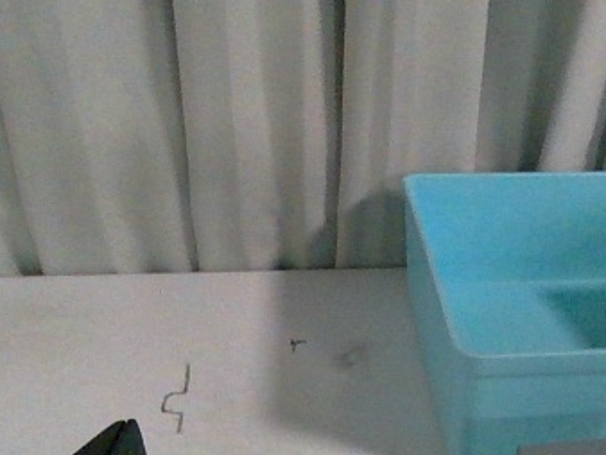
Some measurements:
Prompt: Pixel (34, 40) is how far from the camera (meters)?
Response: approximately 0.527 m

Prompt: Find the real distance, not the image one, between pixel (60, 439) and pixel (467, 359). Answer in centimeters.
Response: approximately 27.2 cm

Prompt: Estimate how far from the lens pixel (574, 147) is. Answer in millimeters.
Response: approximately 581 mm

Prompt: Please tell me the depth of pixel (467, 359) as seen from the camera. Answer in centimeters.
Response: approximately 35.7 cm

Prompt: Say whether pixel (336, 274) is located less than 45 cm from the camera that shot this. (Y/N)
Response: N

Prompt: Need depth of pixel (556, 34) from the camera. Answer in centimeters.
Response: approximately 54.3 cm

